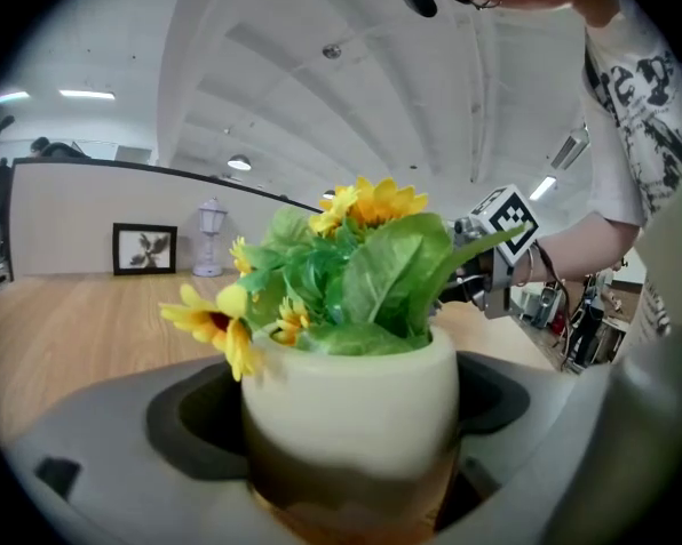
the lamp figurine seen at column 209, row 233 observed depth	36 cm
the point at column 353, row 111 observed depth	276 cm
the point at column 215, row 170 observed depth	461 cm
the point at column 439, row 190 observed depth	454 cm
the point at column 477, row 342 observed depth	27 cm
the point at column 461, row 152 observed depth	303 cm
